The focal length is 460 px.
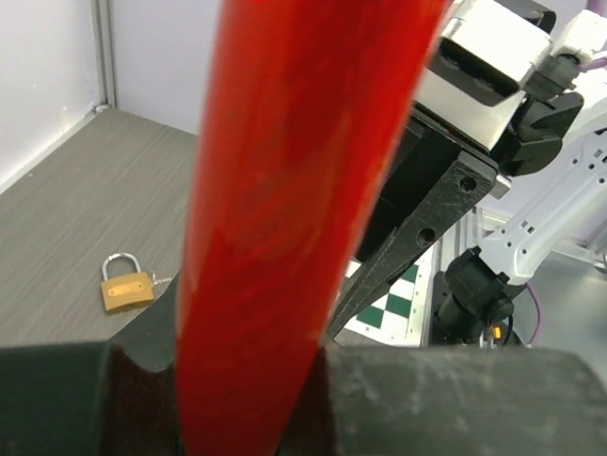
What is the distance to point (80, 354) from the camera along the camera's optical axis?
3.3cm

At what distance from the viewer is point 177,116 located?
3.178ft

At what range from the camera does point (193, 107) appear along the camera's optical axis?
950 millimetres

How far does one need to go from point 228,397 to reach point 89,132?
37.17 inches

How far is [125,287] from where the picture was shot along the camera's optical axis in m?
0.629

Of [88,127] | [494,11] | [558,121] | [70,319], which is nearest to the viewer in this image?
[494,11]

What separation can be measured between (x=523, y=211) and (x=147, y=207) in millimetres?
561

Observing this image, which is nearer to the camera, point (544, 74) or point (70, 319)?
point (544, 74)

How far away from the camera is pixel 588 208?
547 millimetres

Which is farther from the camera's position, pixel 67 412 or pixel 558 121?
pixel 558 121

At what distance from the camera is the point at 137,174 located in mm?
821

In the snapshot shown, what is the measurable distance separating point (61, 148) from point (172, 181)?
0.753 ft

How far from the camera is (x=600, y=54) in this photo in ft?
1.338

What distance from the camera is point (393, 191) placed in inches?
10.37

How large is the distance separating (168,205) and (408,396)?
2.587ft

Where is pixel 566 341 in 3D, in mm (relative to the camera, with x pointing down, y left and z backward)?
(173, -399, -760)

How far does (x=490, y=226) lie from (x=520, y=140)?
63.1 centimetres

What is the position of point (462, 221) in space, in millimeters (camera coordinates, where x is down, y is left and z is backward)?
(-13, -298, -920)

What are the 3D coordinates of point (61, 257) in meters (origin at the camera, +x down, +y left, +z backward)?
(0.046, 0.366, -0.657)

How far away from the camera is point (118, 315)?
0.614m

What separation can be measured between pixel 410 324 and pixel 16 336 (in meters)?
0.552

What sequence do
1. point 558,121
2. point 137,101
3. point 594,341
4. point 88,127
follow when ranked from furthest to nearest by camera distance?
point 137,101, point 88,127, point 594,341, point 558,121

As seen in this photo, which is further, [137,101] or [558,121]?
[137,101]
